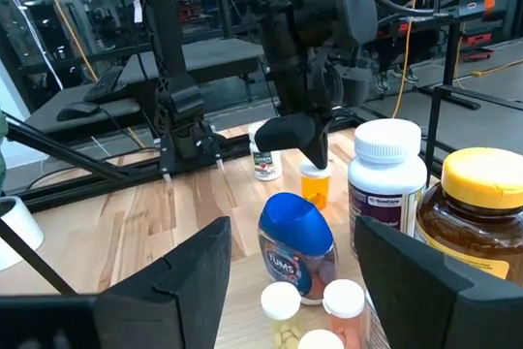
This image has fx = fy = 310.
[request] Looking at this image, which object is farther from the gripper's fingertips: the white bottle @ (385, 168) or the blue-capped bottle @ (295, 237)?
[reply] white bottle
[request] Looking at the image, is the yellow cap @ (489, 175) to the left or to the right of the gripper's fingertips?
[reply] right
[request] The blue-capped bottle @ (295, 237) stays put; if you carried the white cap @ (388, 137) there, would you move it right or left across the image?
[reply] left
[request] Compared to the yellow cap @ (489, 175), is the blue-capped bottle @ (295, 237) down or up on screen?
[reply] down
